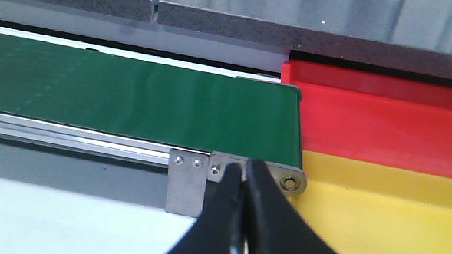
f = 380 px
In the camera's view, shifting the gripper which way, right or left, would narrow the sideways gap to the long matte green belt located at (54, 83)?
left

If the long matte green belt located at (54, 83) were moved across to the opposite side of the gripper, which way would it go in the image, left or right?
right

